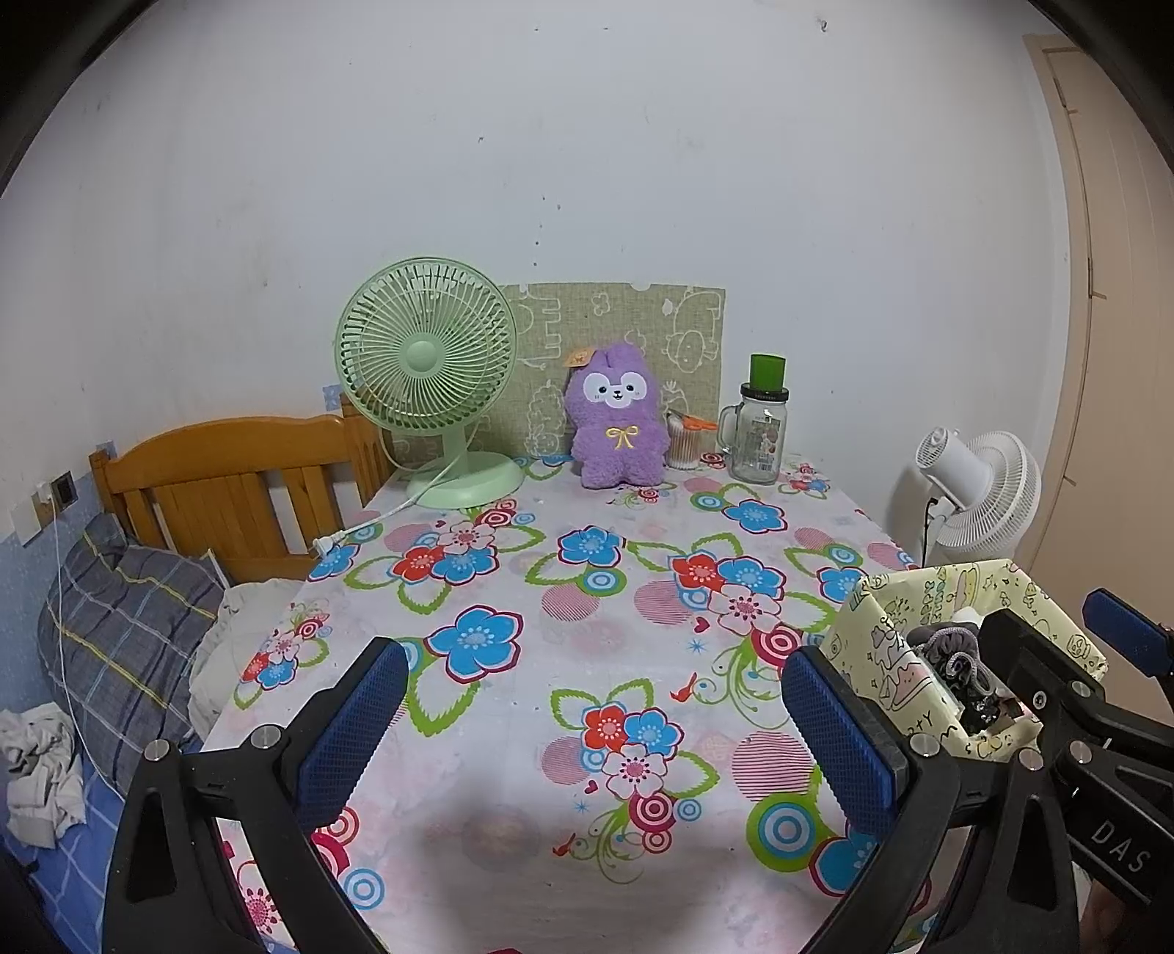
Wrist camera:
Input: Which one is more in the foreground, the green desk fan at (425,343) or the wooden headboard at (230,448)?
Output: the green desk fan
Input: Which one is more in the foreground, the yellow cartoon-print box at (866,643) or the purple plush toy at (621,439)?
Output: the yellow cartoon-print box
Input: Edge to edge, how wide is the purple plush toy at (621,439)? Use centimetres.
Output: 12.0 centimetres
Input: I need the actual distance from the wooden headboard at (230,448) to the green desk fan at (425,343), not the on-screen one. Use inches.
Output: 21.8 inches
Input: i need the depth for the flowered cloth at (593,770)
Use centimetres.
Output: 25.5 centimetres
